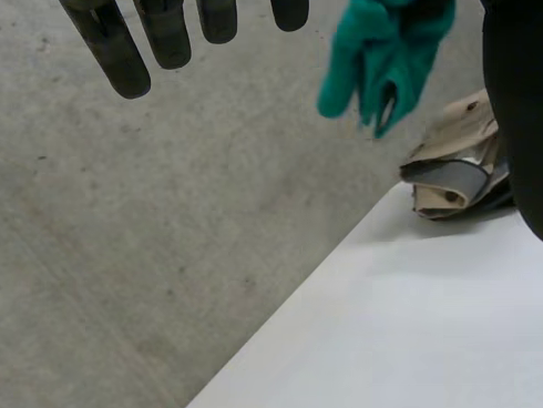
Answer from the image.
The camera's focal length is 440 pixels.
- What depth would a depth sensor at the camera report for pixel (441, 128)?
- About 25.8 inches from the camera.
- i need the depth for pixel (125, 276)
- Estimated at 26.6 inches.
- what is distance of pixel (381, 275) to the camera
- That's 24.9 inches.
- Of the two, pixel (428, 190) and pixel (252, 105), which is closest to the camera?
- Pixel (428, 190).
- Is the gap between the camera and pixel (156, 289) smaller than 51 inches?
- yes
